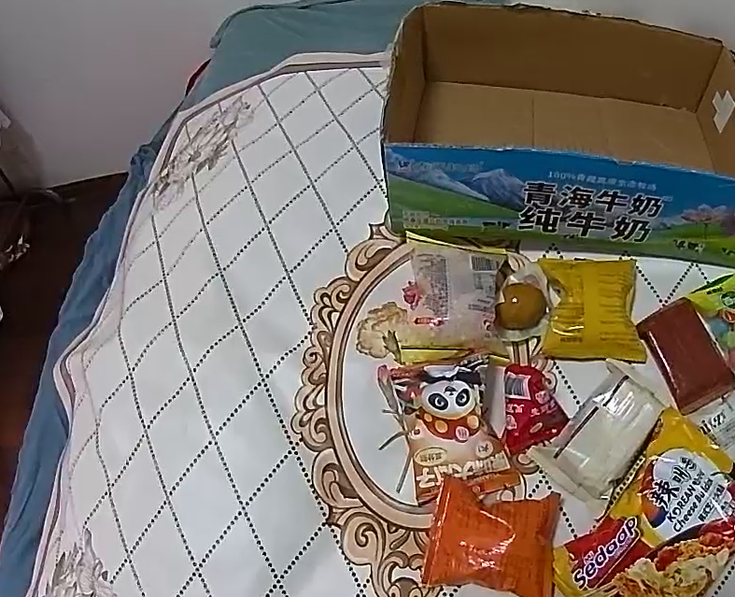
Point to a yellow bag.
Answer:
(591,306)

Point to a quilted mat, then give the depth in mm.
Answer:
[204,386], 392 mm

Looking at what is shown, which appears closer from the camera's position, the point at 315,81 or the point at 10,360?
the point at 315,81

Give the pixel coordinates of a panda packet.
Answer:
(451, 428)

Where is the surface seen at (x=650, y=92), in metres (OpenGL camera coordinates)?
(0.259, 0.217, -0.488)

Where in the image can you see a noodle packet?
(661, 533)

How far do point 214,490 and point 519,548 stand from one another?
0.194 m

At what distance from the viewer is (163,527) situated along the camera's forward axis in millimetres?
336

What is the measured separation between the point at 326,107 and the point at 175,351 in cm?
27.5

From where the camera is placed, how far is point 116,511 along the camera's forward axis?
0.350 m

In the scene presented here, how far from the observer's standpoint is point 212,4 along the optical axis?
3.907 feet

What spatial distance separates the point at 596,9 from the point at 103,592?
51.70 inches

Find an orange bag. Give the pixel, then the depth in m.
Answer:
(490, 542), 0.284 m

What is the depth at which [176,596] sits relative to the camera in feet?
1.012

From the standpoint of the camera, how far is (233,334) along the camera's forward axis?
41.3 cm

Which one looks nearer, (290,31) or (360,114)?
(360,114)

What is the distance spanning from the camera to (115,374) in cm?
41.5

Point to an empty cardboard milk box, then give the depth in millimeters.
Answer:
(582, 204), 344 millimeters

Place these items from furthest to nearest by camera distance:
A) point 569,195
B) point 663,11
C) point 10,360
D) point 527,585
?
point 10,360 > point 663,11 > point 569,195 > point 527,585

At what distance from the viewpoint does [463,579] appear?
0.915 ft

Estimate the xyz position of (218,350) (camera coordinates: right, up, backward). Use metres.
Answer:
(-0.109, -0.034, -0.407)

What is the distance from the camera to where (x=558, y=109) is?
0.497 m

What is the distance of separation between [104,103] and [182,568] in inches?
58.08
